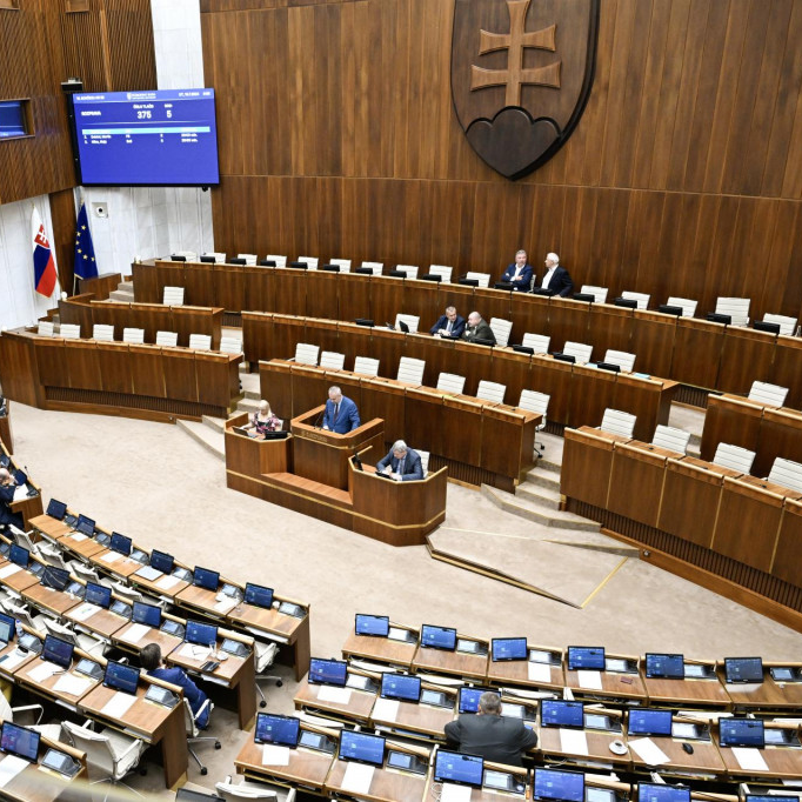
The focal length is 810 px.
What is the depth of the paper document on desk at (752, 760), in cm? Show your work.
Endpoints: (732, 748), (768, 769)
Actual size ≈ 25.2 cm
Size in the image = √((768 - 732)² + (769 - 748)²) = 42 px
Distance = focal length · actual size / size in the image = 810 · 25.2 / 42 = 486.0 cm
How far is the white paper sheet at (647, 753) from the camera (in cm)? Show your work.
Endpoints: (637, 738), (662, 765)
Actual size ≈ 21.9 cm
Size in the image = √((662 - 637)² + (765 - 738)²) = 37 px
Distance = focal length · actual size / size in the image = 810 · 21.9 / 37 = 479.4 cm
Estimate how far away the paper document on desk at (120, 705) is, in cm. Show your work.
Endpoints: (100, 712), (136, 696)
Actual size ≈ 25.3 cm
Size in the image = √((136 - 100)² + (712 - 696)²) = 39 px
Distance = focal length · actual size / size in the image = 810 · 25.3 / 39 = 525.5 cm
